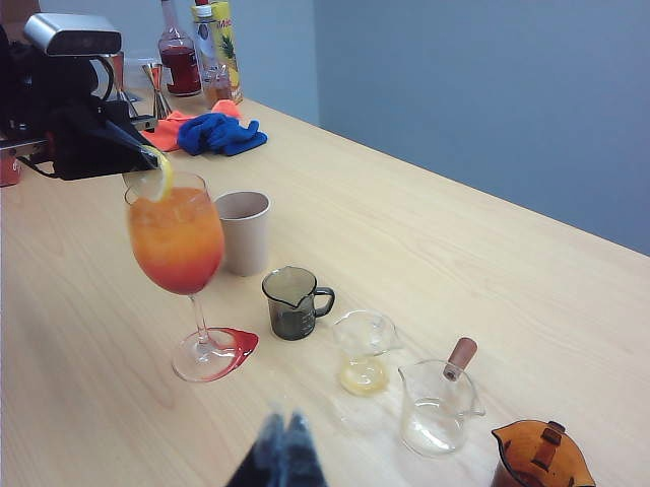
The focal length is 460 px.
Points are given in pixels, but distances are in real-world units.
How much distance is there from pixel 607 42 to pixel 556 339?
4.039 ft

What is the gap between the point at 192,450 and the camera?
410 mm

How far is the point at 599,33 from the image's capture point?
4.464 ft

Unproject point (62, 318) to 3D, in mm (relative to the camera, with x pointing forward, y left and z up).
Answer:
(554, 320, -91)

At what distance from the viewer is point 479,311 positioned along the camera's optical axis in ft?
1.785

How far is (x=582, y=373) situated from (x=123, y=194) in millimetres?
734

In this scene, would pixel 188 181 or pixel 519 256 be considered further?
pixel 519 256

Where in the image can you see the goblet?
[179, 244]

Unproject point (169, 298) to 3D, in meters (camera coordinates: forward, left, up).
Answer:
(0.577, 0.201, -0.071)

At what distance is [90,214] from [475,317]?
612 millimetres

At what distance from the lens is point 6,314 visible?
0.562 m

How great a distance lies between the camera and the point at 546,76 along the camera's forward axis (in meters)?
1.529

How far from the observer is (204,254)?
39.6cm

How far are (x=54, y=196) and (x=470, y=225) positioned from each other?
2.303 ft

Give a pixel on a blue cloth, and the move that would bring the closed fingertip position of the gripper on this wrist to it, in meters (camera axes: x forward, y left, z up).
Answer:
(219, 135), offset (0.805, 0.207, 0.245)

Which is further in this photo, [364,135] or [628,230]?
[364,135]

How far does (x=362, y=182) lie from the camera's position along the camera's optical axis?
82.2 centimetres

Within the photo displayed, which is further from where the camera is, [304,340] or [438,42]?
[438,42]

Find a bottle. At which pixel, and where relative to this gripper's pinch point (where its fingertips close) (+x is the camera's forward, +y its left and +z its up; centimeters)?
(219, 36), offset (101.7, 25.7, 53.2)

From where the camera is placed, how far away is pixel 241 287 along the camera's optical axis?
23.33 inches
